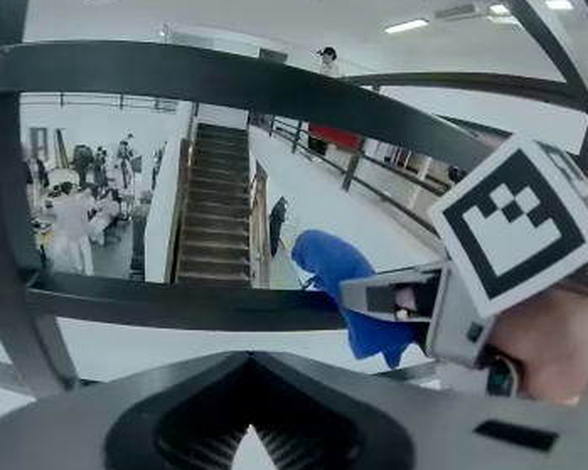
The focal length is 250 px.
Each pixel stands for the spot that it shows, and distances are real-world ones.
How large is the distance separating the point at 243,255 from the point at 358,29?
18.993 ft

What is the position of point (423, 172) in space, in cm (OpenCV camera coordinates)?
(126.5, -58.6, 235.2)

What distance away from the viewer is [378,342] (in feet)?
0.71

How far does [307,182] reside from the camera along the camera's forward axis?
2.54 m

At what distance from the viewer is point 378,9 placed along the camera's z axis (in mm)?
4355

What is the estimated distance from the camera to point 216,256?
399.5 centimetres

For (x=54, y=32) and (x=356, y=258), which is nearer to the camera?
(x=356, y=258)

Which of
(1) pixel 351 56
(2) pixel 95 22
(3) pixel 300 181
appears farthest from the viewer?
(1) pixel 351 56

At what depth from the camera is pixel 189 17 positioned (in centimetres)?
403.1

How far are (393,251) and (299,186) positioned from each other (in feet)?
4.97

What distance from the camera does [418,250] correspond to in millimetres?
1352

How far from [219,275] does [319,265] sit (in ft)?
12.68

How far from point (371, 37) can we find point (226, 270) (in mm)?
6253

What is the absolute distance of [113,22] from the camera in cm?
354.6

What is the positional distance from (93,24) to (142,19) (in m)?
1.14

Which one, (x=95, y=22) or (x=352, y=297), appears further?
(x=95, y=22)

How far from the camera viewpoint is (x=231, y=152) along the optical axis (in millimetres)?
5060

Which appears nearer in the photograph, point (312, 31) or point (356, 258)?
point (356, 258)

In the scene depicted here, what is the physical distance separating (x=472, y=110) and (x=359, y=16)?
3.29 metres

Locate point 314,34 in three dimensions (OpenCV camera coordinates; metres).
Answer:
(0.626, -4.563, 4.927)

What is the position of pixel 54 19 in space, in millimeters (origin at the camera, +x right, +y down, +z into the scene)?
(-4964, -4765, 2889)

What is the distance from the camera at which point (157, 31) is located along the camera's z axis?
4016 millimetres

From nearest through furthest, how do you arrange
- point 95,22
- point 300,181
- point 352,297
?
point 352,297 < point 300,181 < point 95,22
